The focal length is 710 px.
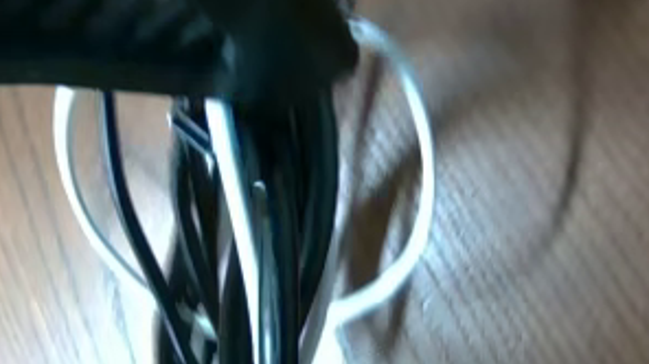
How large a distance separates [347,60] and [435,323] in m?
0.138

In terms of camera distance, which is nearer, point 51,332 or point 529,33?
point 529,33

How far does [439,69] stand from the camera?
0.701ft

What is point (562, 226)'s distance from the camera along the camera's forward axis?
0.198m

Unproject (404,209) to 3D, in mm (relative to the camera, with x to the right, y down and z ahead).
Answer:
(23, 8, 217)

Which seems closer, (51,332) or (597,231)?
(597,231)

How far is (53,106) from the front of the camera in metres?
0.279

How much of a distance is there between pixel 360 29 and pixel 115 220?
0.117m

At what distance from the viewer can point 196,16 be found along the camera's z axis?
0.237ft

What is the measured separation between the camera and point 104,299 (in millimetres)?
265

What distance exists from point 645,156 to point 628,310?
3.9 cm

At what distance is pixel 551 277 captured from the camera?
0.652ft

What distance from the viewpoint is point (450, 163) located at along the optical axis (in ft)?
0.693

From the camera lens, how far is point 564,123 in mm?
199

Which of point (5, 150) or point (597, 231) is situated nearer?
point (597, 231)

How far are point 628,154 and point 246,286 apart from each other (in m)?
0.132

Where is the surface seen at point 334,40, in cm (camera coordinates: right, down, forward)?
(0.1, -1.6, 8.4)

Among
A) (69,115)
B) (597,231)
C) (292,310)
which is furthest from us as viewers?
(69,115)

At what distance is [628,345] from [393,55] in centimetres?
10.2

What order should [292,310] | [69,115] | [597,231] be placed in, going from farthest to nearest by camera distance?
1. [69,115]
2. [597,231]
3. [292,310]

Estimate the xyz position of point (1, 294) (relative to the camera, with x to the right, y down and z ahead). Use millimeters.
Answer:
(-139, 48, 290)

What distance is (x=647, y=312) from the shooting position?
0.621 ft

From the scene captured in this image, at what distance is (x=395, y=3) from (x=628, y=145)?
0.077 meters
